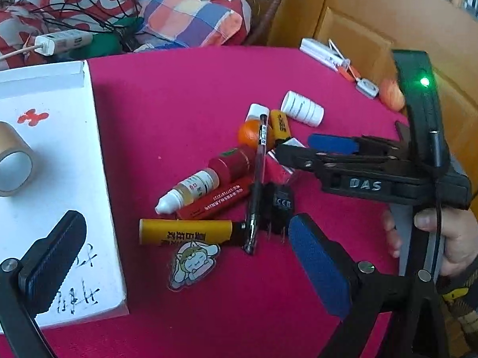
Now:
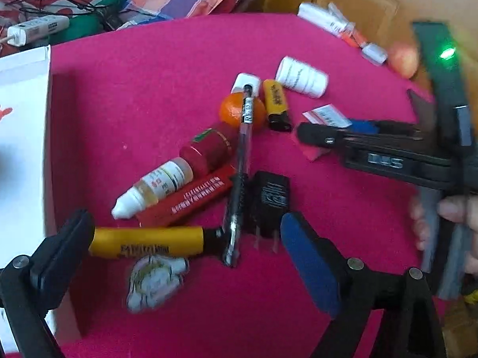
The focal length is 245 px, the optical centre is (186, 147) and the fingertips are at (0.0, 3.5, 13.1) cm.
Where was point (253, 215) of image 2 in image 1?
[266, 215]
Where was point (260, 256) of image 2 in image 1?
[272, 247]
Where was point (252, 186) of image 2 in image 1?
[266, 192]
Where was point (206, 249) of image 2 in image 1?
[233, 238]
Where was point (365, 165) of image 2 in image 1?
[347, 190]
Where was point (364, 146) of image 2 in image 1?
[346, 171]
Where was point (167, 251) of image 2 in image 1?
[204, 238]
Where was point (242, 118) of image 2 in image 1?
[259, 141]
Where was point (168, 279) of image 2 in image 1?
[205, 260]
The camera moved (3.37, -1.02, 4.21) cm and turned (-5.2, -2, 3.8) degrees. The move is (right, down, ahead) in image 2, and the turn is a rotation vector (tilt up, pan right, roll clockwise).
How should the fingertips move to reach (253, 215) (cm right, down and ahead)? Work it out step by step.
Match in image 1: (266, 215)
Lens distortion: small
Without the rotation = (266, 215) rotated by (5.2, 2, -3.8) degrees = (277, 187)
Shift in y = 187 - 215 = -28 px
Pixels from centre = 187 - 147 = 40 px
Depth = (focal length * move down - pixels from centre * move ahead) / shift = (245 * (-1.02) - 40 * 4.21) / (-28) = (-249.9 - 168.4) / (-28) = -418.3 / (-28) = 14.9 cm
Right of the camera ~ 4.3 cm
Down from the camera ~ 4.4 cm
From the fingertips = (right, down, depth) - fingertips = (4.3, 4.4, 14.9) - (0.0, 3.5, 13.1) = (4.3, 0.9, 1.8) cm
Between the fingers? maybe
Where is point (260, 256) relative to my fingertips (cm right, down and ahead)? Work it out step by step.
Match in image 1: (272, 247)
Lens distortion: significant, but it mostly cancels in the depth
Without the rotation = (272, 247) rotated by (5.2, 2, -3.8) degrees = (285, 217)
Shift in y = 217 - 256 = -39 px
Pixels from centre = 217 - 147 = 70 px
Depth = (focal length * move down - pixels from centre * move ahead) / shift = (245 * (-1.02) - 70 * 4.21) / (-39) = (-249.9 - 294.7) / (-39) = -544.6 / (-39) = 14.0 cm
Right of the camera ~ 4.7 cm
Down from the camera ~ 6.9 cm
From the fingertips = (right, down, depth) - fingertips = (4.7, 6.9, 14.0) - (0.0, 3.5, 13.1) = (4.7, 3.4, 0.9) cm
Between the fingers? no
